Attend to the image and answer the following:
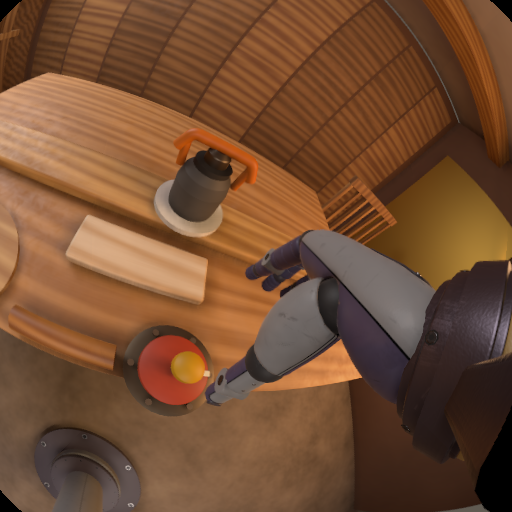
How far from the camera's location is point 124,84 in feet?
3.533

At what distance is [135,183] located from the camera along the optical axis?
1.438 ft

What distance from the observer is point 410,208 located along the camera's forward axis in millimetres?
1625

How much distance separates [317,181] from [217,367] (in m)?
2.066

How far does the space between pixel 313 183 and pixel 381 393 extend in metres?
2.230

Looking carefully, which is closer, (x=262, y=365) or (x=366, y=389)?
(x=262, y=365)

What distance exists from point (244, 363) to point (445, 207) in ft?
6.987

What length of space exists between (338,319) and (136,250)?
1.328ft

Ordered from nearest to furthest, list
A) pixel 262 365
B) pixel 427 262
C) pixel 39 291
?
pixel 262 365 < pixel 39 291 < pixel 427 262

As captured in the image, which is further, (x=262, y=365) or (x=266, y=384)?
(x=266, y=384)

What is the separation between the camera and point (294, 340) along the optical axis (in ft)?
0.264

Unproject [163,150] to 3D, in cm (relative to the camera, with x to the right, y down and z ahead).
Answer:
(-32.4, -36.9, 61.8)

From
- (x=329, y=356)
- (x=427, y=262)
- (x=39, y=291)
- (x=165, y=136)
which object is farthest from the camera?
(x=427, y=262)

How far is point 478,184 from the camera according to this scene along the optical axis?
3.359 ft

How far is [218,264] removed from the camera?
51.6 centimetres

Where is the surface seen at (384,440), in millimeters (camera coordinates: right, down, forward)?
(1107, 1590, 1047)

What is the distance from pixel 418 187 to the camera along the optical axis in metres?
1.575

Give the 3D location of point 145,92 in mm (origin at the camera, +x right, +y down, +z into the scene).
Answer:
(-918, -1358, 1187)

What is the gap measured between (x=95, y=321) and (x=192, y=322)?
0.636 ft

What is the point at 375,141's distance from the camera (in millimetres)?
1600

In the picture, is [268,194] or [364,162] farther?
[364,162]

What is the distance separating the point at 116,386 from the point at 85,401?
0.641ft

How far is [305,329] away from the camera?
0.078 metres
